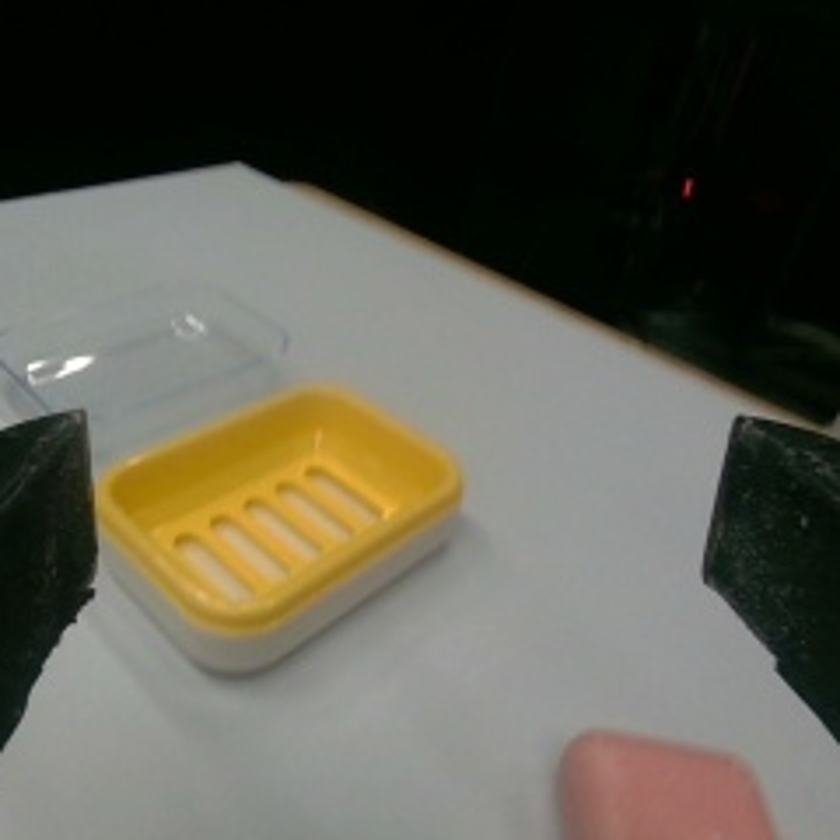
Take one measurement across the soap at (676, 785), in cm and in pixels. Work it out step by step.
Actual span ≈ 5.4 cm
Opposite edges: (558, 785), (757, 785)
Span in the image = 757 - 558 = 199 px
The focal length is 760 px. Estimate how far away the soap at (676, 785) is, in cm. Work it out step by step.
Distance = focal length * actual span / span in the image = 760 * 5.4 / 199 = 20.6 cm
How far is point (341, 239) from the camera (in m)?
0.578
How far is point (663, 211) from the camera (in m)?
1.446
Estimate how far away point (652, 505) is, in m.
0.356
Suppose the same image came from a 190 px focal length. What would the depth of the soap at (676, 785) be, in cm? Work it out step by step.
Distance = focal length * actual span / span in the image = 190 * 5.4 / 199 = 5.2 cm
